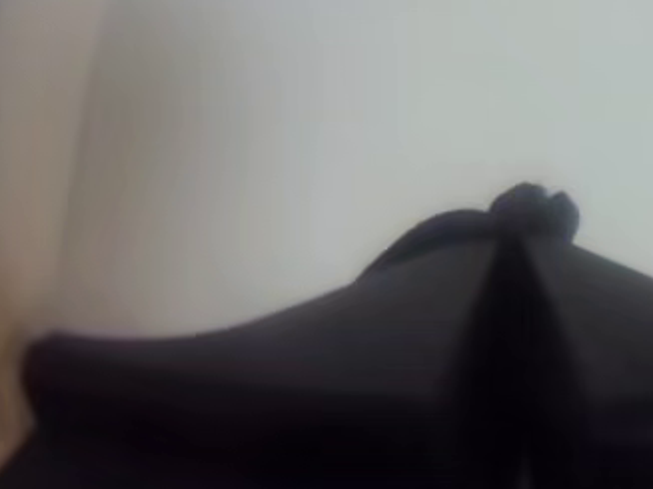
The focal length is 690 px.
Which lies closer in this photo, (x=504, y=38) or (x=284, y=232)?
(x=504, y=38)

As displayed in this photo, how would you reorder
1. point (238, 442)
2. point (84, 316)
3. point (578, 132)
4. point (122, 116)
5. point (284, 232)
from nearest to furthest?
point (238, 442), point (578, 132), point (284, 232), point (122, 116), point (84, 316)

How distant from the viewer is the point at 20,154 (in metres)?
1.15

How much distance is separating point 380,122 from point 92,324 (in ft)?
2.03

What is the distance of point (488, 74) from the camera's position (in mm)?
520

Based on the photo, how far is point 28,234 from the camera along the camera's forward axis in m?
1.15

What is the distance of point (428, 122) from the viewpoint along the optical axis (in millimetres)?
562

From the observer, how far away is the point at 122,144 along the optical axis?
88.8 centimetres

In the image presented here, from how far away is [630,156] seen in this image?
45.1 cm

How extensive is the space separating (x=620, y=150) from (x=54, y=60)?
35.82 inches

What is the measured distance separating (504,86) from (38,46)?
0.89m

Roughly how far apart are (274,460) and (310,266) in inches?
24.61

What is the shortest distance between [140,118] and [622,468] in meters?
0.87

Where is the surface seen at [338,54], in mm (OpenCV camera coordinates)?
(9, -174, 622)

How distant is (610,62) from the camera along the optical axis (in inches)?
17.84

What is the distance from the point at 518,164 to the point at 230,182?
338 millimetres

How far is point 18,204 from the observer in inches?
46.04

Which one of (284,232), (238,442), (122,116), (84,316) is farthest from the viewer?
(84,316)

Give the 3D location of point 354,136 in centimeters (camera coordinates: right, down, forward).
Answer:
(2.5, -9.7, 61.5)

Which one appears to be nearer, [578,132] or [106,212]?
[578,132]

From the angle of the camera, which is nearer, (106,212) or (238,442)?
(238,442)

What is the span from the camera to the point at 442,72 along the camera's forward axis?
548 millimetres

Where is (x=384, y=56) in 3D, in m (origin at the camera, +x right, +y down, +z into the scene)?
(0.049, -0.165, 0.588)
